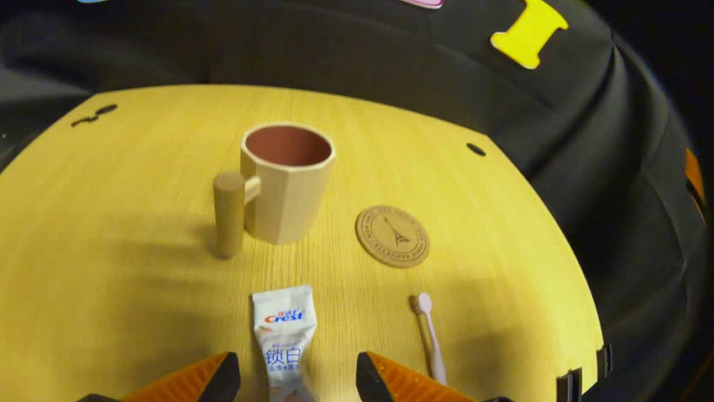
Which is more close to camera, the slim pink-and-white toothbrush at (428, 335) or the round brown cork coaster at (392, 236)? -> The slim pink-and-white toothbrush is the nearer one.
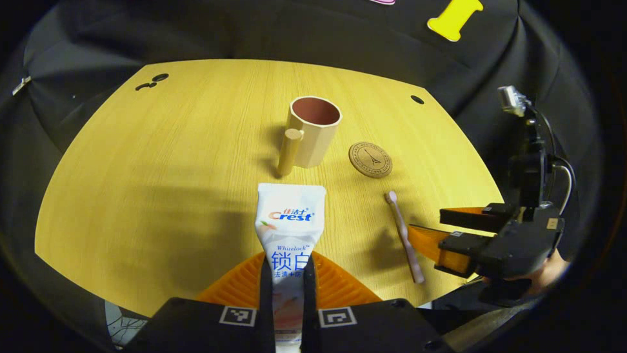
Which is more close to camera, the white toothpaste tube at (289, 231) or the beige cup at (315, 131)? -> The white toothpaste tube is the nearer one.
